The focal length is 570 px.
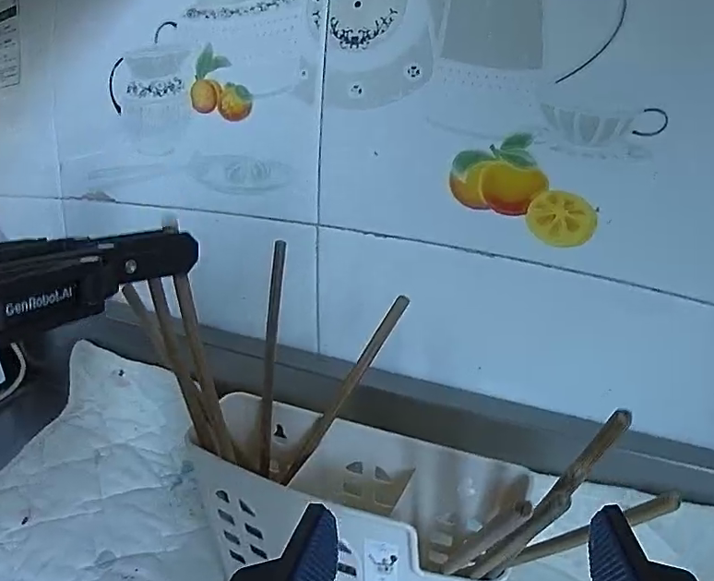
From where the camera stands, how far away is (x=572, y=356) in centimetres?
37.2

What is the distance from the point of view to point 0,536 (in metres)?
0.399

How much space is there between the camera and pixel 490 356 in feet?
1.315

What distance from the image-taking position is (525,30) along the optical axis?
1.037 ft

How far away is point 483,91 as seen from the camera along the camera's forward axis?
341 millimetres

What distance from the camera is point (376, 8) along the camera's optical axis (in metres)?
0.352

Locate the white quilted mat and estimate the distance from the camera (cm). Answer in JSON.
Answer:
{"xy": [111, 486], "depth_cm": 46.7}

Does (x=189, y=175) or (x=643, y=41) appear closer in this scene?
(x=643, y=41)

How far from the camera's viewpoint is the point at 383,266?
1.364 feet

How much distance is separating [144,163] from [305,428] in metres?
0.298

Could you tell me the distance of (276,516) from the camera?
0.960 feet

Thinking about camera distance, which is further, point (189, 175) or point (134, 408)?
point (134, 408)

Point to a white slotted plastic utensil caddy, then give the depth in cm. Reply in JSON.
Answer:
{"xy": [369, 569], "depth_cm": 27.8}

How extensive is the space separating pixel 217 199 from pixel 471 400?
0.263 meters

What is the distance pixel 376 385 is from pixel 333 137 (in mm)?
188

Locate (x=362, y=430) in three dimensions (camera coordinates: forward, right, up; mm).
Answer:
(329, 2, -82)

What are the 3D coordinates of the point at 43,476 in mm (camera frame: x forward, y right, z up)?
(477, -316, -165)

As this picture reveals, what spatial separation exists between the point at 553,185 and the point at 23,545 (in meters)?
0.501

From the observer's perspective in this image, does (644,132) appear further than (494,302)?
No
